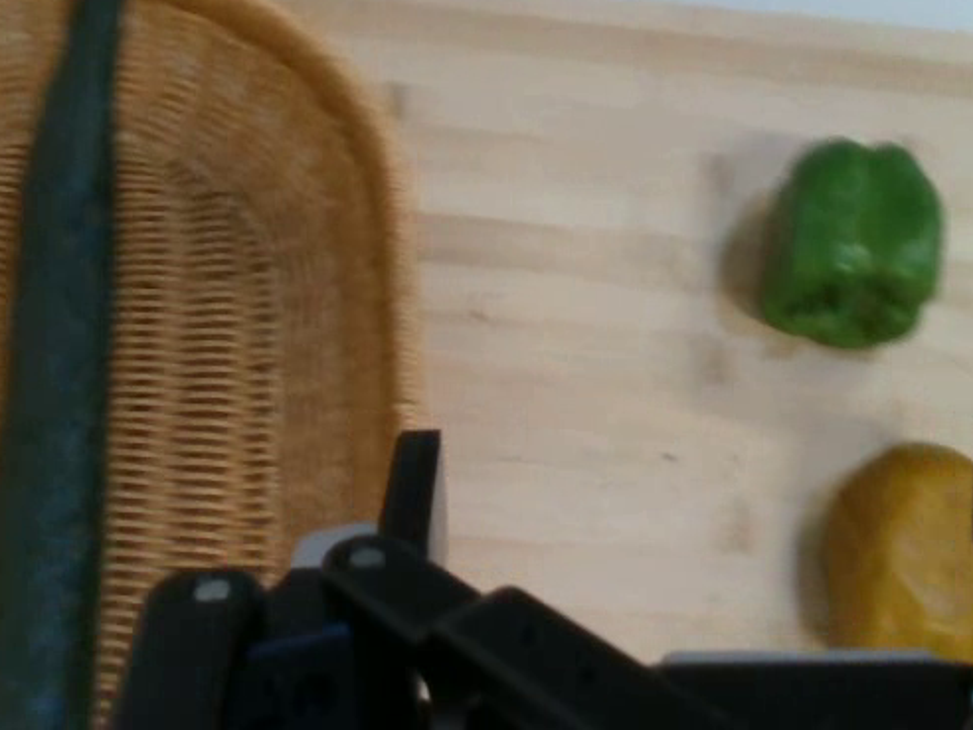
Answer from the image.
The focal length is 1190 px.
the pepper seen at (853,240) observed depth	477mm.
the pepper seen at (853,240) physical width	67mm.
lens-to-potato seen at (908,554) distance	428mm.
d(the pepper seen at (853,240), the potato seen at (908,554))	123mm.
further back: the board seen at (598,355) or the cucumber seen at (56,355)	The board.
